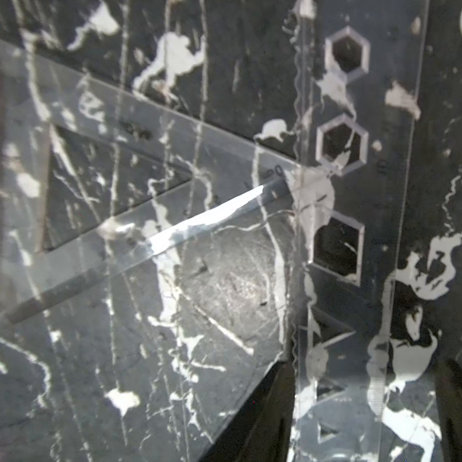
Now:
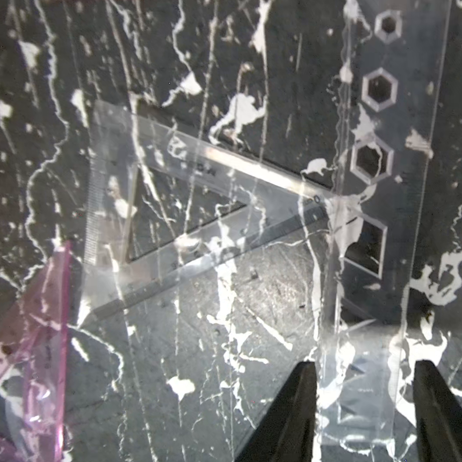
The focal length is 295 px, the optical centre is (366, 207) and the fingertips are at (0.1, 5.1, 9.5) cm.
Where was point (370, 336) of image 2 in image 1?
[345, 337]
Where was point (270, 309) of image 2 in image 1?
[224, 307]
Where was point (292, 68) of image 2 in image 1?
out of view
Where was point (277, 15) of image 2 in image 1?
out of view
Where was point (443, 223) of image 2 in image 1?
[433, 201]
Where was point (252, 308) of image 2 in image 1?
[202, 307]
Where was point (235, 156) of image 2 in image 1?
[168, 118]
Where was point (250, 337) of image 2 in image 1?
[202, 341]
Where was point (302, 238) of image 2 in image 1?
[260, 220]
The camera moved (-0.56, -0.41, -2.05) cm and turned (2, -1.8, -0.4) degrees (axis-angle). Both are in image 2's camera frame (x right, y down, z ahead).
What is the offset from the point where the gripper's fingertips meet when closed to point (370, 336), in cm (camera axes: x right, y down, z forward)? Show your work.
In image 1: (345, 337)
Lens distortion: small
Without the rotation = (345, 337) rotated by (-2, 1.8, 0.4) degrees = (353, 349)
Parallax in x = 353 − 370 = -17 px
Pixels from centre = 353 − 366 = -13 px
Depth = (focal length × move right − pixels from centre × move ahead) ÷ parallax = (295 × (-0.56) − (-13) × (-2.05)) ÷ (-17) = (-165.2 − 26.65) ÷ (-17) = -191.85 ÷ (-17) = 11.3 cm
Right of the camera ≈ 0.1 cm
Down from the camera ≈ 4.6 cm
From the fingertips = (right, down, depth) − fingertips = (0.1, 4.6, 11.3) − (0.1, 5.1, 9.5) = (0.0, -0.5, 1.8) cm
Would the fingertips close on that exact spot? no
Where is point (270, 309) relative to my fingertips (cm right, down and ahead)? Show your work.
In image 1: (224, 307)
Lens distortion: small
Without the rotation = (224, 307) rotated by (-2, 1.8, 0.4) degrees = (233, 316)
Parallax in x = 233 − 270 = -37 px
Pixels from centre = 233 − 366 = -133 px
Depth = (focal length × move right − pixels from centre × move ahead) ÷ parallax = (295 × (-0.56) − (-133) × (-2.05)) ÷ (-37) = (-165.2 − 272.65) ÷ (-37) = -437.85 ÷ (-37) = 11.8 cm
Right of the camera ≈ -3.8 cm
Down from the camera ≈ 3.8 cm
From the fingertips = (right, down, depth) − fingertips = (-3.8, 3.8, 11.8) − (0.1, 5.1, 9.5) = (-3.9, -1.3, 2.3) cm
Would the fingertips close on that exact spot? no
